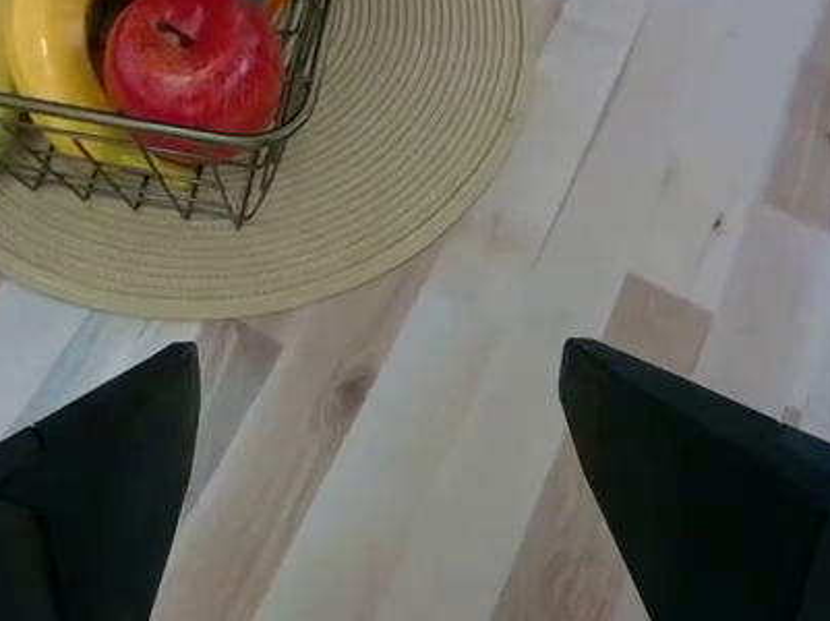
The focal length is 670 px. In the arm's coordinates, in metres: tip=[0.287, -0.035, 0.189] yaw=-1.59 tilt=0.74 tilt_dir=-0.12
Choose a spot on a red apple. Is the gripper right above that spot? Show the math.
Red apple: pixel (195, 75)
Spot straight below the gripper: (303, 471)
Offset right in the picture ≈ -0.052 m
Offset up in the picture ≈ 0.152 m
Picture right, in the arm's axes = (cos(yaw), sin(yaw)) = (cos(-1.59), sin(-1.59)) = (-0.019, -1.000)
Picture up, in the arm's axes = (-sin(yaw), cos(yaw)) = (1.000, -0.019)
Move = offset right · picture right + offset up · picture up = -0.052 · (-0.019, -1.000) + 0.152 · (1.000, -0.019) = (0.153, 0.049) m
Target = tip + move = (0.287, -0.035) + (0.153, 0.049) = (0.440, 0.014) m
Distance to move = √(0.153² + 0.049²) = 0.161 m
Lined up (within 0.02 m)? 0.161 ≥ 0.02, so no
